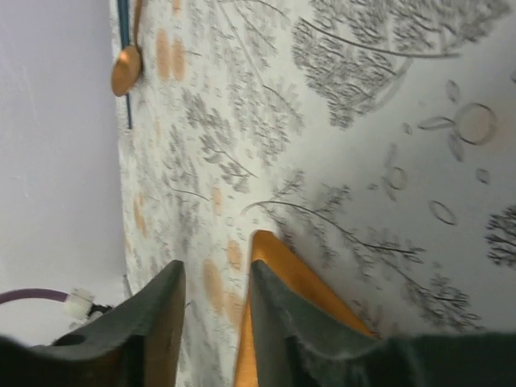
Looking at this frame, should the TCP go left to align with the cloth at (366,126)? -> No
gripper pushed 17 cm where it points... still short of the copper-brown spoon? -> Yes
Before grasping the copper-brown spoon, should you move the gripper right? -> No
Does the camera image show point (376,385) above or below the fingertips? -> Below
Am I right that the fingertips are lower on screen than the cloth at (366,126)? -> Yes
